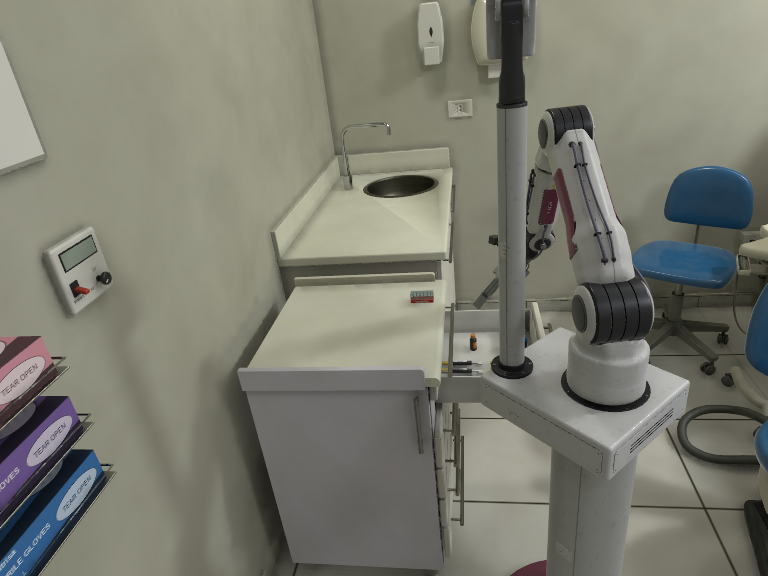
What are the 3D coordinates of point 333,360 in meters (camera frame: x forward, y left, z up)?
(1.423, 0.133, -0.190)

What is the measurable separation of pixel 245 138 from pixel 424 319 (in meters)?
0.799

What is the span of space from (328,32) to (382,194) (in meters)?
0.795

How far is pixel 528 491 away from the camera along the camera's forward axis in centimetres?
196.6

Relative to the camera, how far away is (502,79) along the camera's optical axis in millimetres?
901

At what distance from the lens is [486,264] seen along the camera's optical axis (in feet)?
9.824

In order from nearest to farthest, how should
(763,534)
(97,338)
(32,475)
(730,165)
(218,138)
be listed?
1. (32,475)
2. (97,338)
3. (218,138)
4. (763,534)
5. (730,165)

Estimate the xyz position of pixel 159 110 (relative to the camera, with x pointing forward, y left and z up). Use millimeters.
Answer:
(1233, 511, 404)

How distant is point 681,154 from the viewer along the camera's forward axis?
259.9cm

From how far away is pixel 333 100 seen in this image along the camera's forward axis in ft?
8.843

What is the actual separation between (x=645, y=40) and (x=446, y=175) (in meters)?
1.043

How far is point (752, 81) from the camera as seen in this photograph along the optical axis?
7.938 ft

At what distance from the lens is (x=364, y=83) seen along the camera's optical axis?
8.658 ft

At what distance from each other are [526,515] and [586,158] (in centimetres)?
132.4

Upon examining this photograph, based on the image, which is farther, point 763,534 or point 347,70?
point 347,70

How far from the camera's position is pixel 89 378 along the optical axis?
0.980 m

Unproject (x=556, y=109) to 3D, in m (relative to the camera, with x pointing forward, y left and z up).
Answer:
(1.113, -0.354, 0.367)

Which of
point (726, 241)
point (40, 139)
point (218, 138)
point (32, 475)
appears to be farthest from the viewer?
point (726, 241)

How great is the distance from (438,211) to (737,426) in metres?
1.454

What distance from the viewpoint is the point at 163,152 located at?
4.078 ft

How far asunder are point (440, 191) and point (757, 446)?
1492 mm

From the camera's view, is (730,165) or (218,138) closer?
(218,138)
